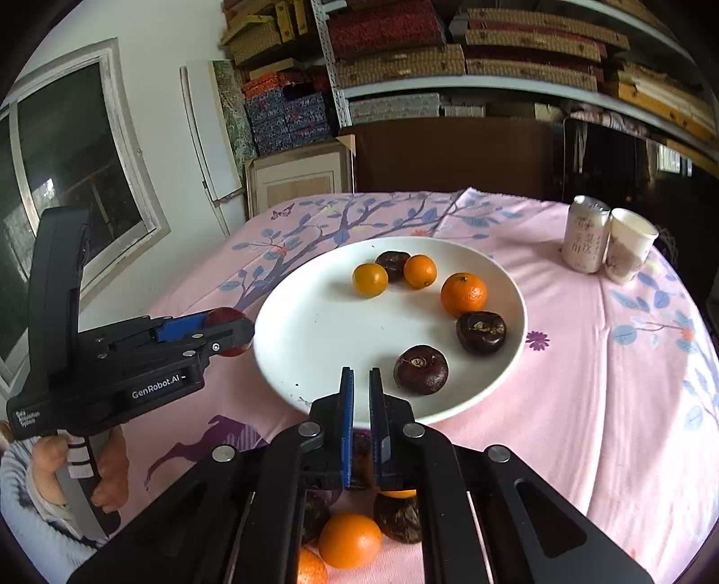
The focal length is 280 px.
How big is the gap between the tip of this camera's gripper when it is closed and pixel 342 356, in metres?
0.122

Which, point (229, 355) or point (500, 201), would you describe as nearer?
point (229, 355)

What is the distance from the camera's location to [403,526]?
0.116 meters

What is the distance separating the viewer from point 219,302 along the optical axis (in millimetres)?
368

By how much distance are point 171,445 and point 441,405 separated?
25.1 cm

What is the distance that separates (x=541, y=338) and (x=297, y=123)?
1437 millimetres

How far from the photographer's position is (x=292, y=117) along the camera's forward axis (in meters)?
1.149

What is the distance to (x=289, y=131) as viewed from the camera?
1.208 m

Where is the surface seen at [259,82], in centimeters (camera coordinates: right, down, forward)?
(-55.8, -122.5, 106.6)

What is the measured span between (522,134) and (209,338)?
3.664 ft

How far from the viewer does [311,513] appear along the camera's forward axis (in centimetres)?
13.4

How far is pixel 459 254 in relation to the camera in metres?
0.306

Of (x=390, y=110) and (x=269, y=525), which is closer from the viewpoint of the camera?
(x=269, y=525)

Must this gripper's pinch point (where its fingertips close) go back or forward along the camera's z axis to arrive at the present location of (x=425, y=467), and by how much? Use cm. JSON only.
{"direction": "back", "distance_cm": 7.2}

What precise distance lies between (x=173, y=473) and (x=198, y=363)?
0.550 feet

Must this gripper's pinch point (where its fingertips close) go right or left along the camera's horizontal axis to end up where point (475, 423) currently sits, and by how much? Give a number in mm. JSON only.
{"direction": "right", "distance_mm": 84}

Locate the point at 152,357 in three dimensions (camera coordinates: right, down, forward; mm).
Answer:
(-102, 25, 106)

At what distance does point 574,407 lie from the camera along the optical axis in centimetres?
16.3

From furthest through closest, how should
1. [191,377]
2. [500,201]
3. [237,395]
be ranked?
1. [500,201]
2. [237,395]
3. [191,377]

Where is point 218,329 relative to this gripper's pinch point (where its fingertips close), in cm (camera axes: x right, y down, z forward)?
(-9.1, -2.2, 3.0)

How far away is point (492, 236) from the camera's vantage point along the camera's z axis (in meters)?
0.372

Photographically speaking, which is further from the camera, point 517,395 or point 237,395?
point 237,395

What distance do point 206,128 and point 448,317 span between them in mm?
1483

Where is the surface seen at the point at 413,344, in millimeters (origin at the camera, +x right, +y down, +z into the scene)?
(47, 34, 246)

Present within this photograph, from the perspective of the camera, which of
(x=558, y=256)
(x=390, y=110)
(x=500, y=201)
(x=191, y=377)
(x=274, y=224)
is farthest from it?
(x=390, y=110)

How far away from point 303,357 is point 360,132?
1.104m

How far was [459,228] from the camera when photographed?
0.400 metres
